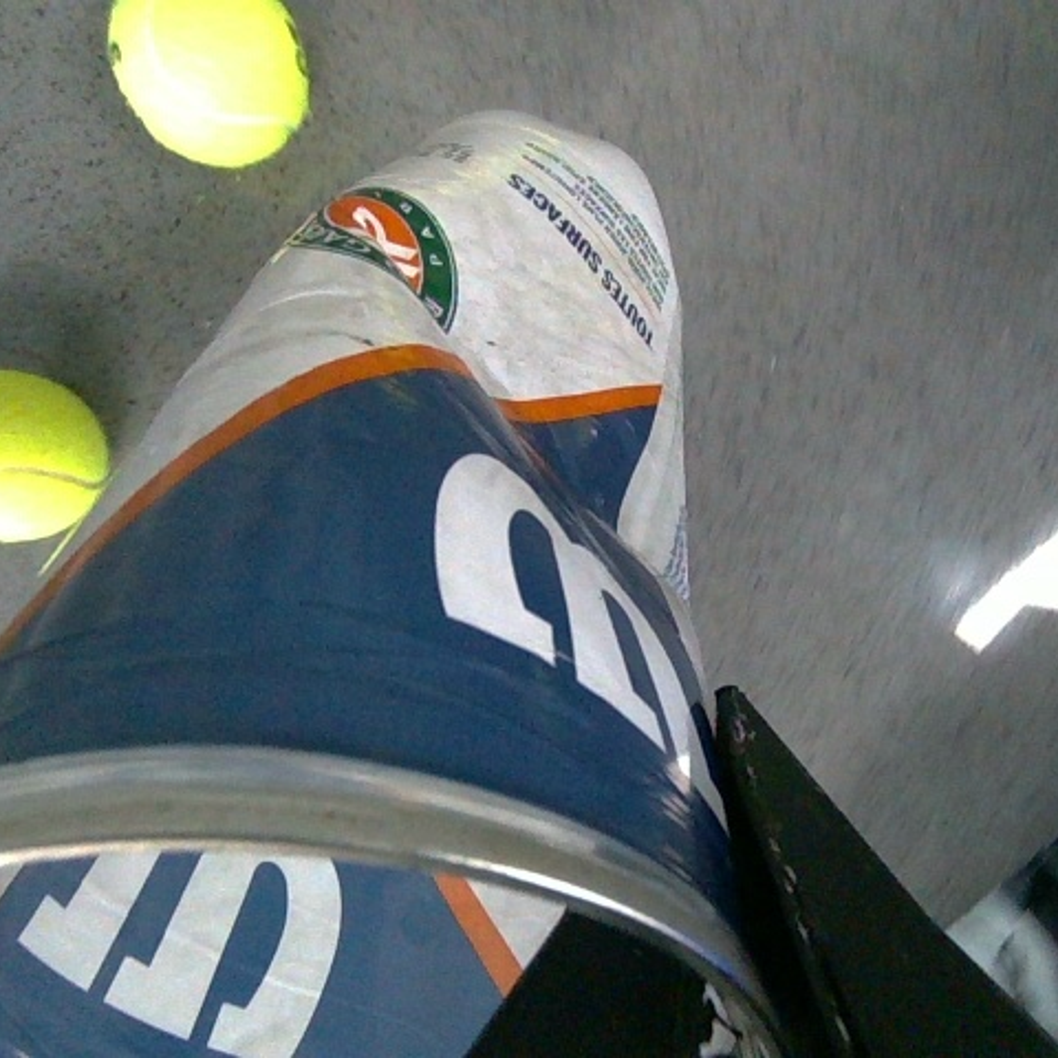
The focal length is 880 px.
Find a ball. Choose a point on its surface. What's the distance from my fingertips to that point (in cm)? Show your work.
Where the fingertips would meet: at (688, 727), depth ≈ 10.2 cm
Ball: at (7, 450), depth ≈ 31.1 cm
Forward = object depth - fingertip depth = 31.1 - 10.2 = 20.9 cm
Right of the fingertips ≈ -22.4 cm
Down from the fingertips ≈ -5.4 cm
Straight-line distance = √(forward² + right² + down²) = √(20.9² + (-22.4)² + (-5.4)²) = 31.1 cm
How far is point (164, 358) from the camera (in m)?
0.36
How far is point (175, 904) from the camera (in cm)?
11.5
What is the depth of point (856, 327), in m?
0.37
